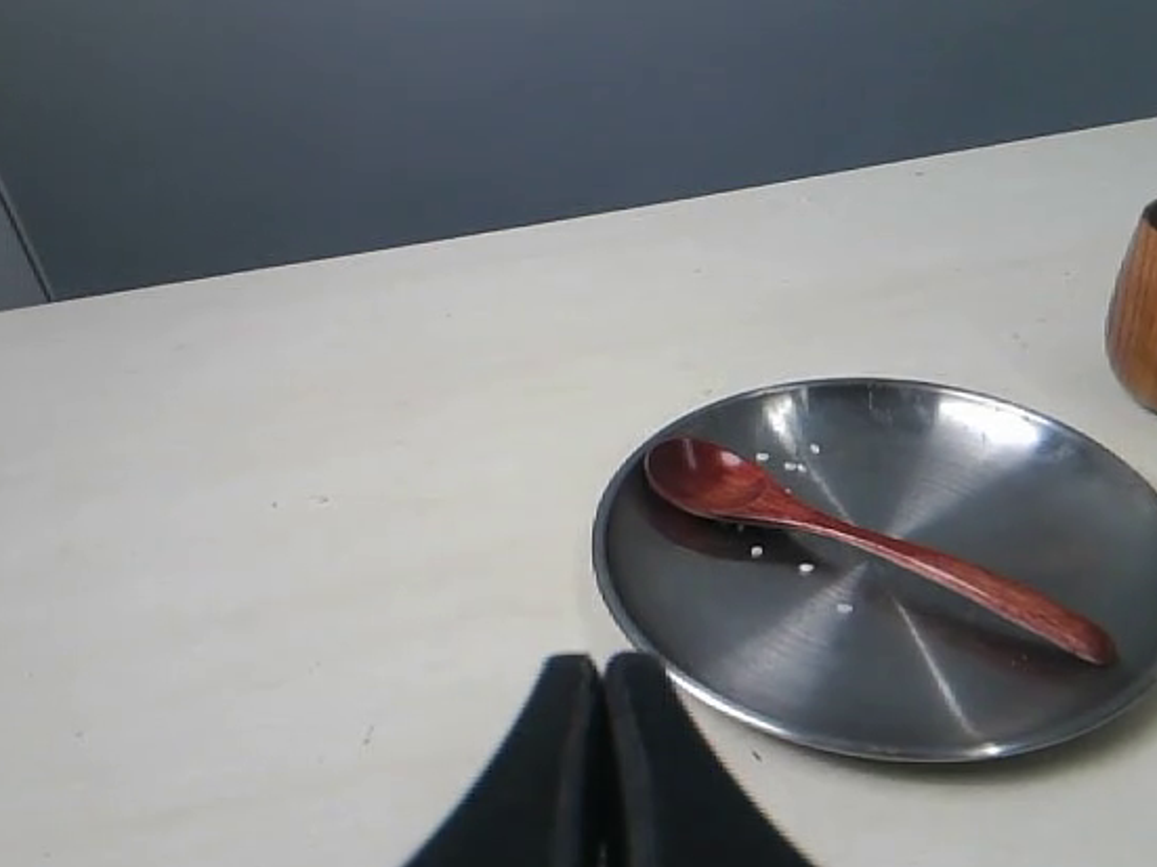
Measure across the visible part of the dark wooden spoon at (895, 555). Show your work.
Physical size ~ 17.5 cm
Opposite edges: (648, 457), (1114, 643)
Size in pixels = sqrt((1114 - 648)**2 + (643 - 457)**2) = 502 px
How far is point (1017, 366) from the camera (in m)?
0.472
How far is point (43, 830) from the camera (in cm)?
32.0
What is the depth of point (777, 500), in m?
0.388
